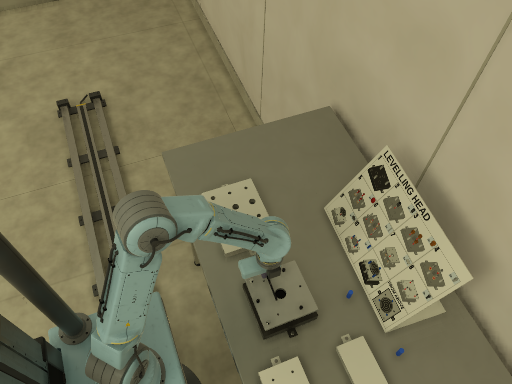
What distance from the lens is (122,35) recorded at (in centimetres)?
324.6

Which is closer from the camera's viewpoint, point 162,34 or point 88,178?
point 88,178

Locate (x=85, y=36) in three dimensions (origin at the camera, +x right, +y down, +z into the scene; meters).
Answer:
(-1.241, -1.132, 3.230)

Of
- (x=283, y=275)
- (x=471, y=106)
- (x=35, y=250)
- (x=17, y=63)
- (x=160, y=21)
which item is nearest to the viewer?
(x=471, y=106)

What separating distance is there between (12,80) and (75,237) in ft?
4.456

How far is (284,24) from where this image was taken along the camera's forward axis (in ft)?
6.332

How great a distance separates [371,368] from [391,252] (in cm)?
30.5

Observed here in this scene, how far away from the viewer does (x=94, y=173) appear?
2.506 metres

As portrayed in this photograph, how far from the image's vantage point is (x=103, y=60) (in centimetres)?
308.7

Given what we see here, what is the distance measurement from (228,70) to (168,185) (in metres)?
1.003

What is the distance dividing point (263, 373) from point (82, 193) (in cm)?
166.8

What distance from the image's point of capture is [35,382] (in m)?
0.974

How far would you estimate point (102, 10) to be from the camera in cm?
341.2

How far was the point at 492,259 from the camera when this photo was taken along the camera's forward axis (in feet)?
3.691

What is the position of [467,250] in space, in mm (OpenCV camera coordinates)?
(576, 159, 1208)

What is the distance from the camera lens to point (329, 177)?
150.4 cm

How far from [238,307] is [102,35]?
2702 millimetres

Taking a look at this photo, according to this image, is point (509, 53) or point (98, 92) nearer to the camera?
point (509, 53)

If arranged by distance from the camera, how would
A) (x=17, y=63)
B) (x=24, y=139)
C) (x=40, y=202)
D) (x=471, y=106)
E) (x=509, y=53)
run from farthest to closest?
(x=17, y=63) → (x=24, y=139) → (x=40, y=202) → (x=471, y=106) → (x=509, y=53)

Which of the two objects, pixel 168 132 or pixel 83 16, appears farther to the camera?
pixel 83 16

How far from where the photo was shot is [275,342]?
1189mm

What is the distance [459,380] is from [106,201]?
188.4cm

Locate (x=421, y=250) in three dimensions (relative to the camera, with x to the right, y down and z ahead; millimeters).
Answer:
(423, 149, 1133)
